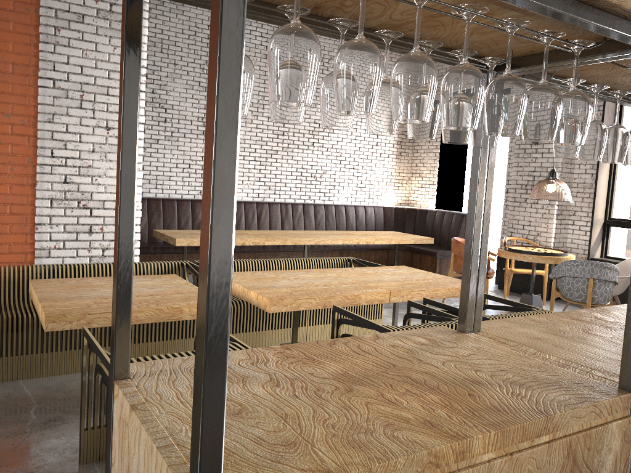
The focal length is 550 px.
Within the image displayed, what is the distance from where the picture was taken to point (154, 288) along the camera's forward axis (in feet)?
12.0

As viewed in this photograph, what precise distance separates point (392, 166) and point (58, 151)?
7.38 meters

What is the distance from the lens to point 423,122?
120cm

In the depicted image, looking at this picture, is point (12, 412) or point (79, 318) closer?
point (79, 318)

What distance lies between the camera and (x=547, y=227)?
8.06m

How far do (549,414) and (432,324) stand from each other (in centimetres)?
207

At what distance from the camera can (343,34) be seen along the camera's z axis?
1.39 metres

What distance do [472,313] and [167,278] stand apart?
2674 mm

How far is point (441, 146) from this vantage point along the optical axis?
1046 cm

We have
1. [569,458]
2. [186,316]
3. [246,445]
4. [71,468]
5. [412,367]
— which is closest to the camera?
[246,445]

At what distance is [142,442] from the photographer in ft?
3.51

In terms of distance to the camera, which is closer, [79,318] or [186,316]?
[79,318]

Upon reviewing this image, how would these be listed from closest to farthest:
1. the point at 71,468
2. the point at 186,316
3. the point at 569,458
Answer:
the point at 569,458 < the point at 71,468 < the point at 186,316

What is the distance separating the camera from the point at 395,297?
161 inches

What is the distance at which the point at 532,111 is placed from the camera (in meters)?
1.37

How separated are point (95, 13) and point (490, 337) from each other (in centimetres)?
415

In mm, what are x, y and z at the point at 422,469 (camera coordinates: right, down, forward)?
(204, 466, 1041)

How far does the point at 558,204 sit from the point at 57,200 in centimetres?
665

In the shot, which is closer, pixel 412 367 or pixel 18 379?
pixel 412 367

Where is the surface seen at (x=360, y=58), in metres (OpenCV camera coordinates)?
(0.09, -0.32, 1.04)

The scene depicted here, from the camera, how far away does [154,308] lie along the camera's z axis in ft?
10.3

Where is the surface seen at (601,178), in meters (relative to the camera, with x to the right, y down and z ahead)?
(4.07, -0.66, 7.76)

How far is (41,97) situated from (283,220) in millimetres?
5096
